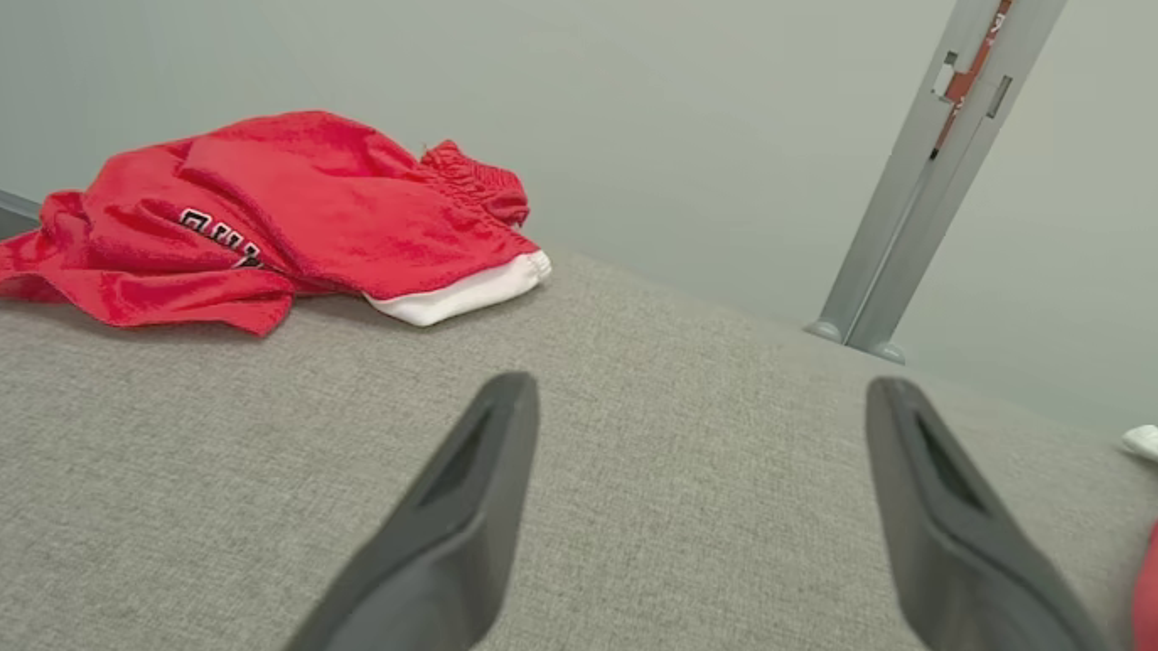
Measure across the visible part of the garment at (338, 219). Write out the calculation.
Actual size: about 24.4 cm
Endpoints: (7, 240), (527, 208)
Size in the image = sqrt((527 - 7)^2 + (240 - 208)^2) = 521 px
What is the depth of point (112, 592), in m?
0.212
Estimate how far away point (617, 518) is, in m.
0.283
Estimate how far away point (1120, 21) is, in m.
0.632
